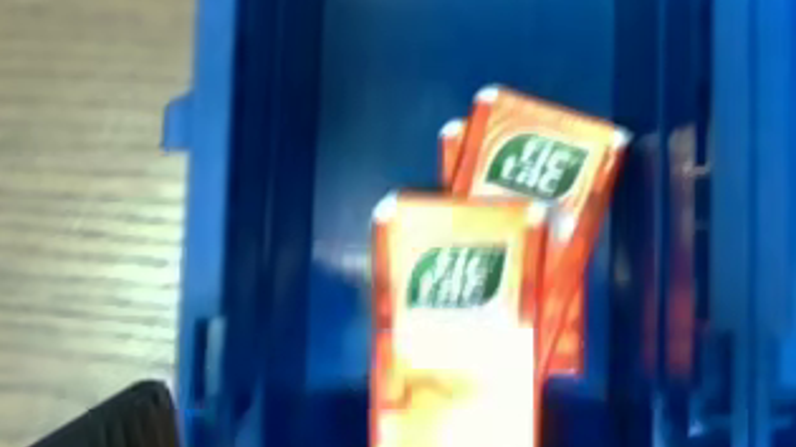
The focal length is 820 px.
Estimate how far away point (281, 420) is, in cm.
19.1
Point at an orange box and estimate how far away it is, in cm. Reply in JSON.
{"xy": [456, 261], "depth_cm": 17.6}
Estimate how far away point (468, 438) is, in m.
0.177
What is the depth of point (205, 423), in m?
0.142
